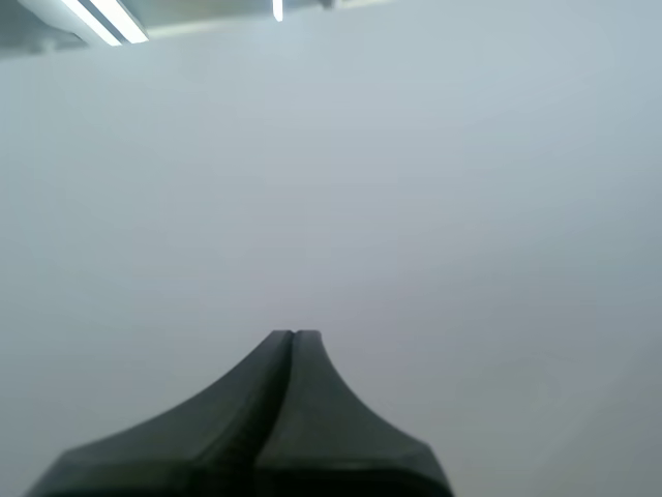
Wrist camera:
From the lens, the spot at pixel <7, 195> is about 358 mm away.
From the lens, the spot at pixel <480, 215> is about 409 mm away.
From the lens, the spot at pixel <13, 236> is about 362 mm away.
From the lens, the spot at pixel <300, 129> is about 383 mm away.
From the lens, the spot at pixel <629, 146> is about 421 mm away.
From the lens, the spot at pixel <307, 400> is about 76 mm away.
